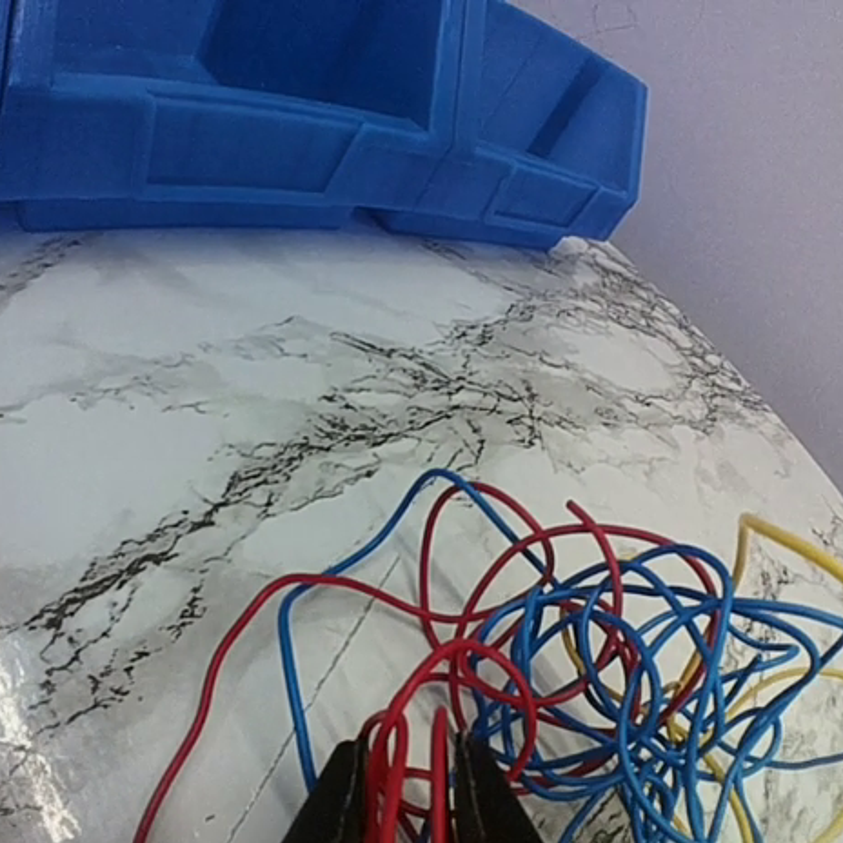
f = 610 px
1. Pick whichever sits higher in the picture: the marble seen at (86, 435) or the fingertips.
the marble seen at (86, 435)
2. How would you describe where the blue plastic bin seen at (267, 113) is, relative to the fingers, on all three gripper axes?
4.2 centimeters left, then 11.0 centimeters up, then 12.4 centimeters forward
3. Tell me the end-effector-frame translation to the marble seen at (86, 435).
7.4 centimeters left, then 3.7 centimeters up, then 5.4 centimeters forward
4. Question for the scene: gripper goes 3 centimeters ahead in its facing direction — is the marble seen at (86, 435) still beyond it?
yep
